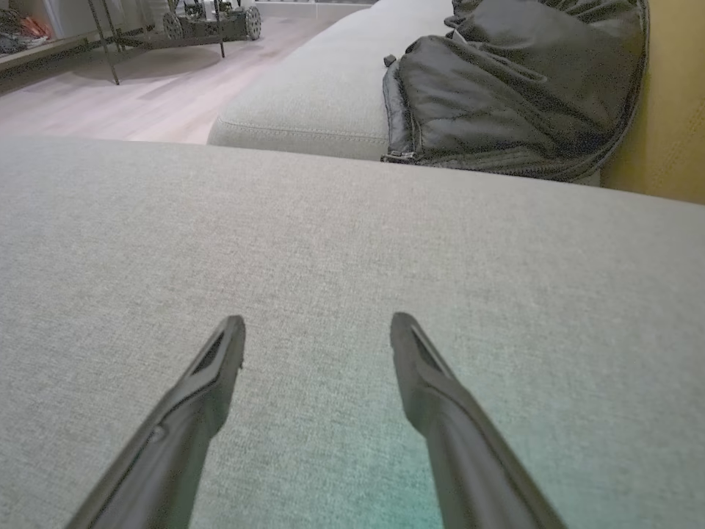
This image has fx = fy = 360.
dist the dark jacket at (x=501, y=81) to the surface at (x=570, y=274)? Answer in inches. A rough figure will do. About 12 inches.
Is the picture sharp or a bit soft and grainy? A bit soft and grainy
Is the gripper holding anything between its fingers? No, it's empty.
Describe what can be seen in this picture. Two dark gripper fingers reach over a light grey fabric surface, with a dark jacket lying on a pale cushion behind it and a light wood-look floor in the background.
